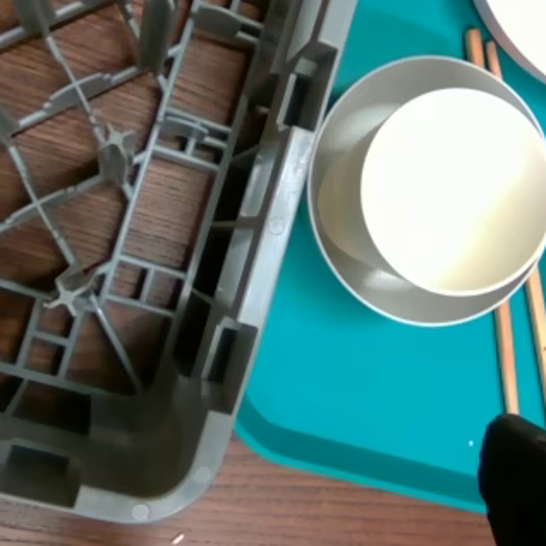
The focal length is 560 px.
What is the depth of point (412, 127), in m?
0.20
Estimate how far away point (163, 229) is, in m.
0.27
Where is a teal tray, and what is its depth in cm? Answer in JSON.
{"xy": [373, 397], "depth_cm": 29.1}
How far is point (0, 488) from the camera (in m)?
0.17
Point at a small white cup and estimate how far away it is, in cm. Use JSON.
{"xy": [438, 194], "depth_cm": 20.5}
